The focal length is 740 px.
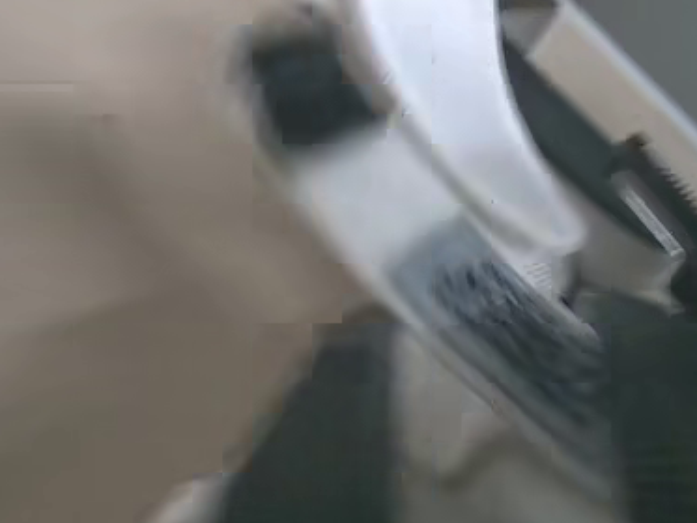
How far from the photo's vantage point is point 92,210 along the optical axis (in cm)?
17.5

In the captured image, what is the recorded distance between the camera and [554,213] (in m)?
0.140

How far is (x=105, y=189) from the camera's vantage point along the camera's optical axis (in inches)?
7.13

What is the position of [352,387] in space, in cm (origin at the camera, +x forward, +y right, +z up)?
(7.5, 0.1, -1.3)

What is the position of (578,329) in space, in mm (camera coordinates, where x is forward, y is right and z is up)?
(92, 29, -9)

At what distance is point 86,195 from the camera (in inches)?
7.00

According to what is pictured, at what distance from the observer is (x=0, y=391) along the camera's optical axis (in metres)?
0.136

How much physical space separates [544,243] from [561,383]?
0.049 m

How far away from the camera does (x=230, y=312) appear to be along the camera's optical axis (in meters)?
0.175

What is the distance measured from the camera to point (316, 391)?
2.95 inches

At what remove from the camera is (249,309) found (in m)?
0.178

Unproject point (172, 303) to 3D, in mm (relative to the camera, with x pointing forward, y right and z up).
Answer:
(169, -38, -9)

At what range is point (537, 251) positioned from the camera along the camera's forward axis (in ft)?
0.406
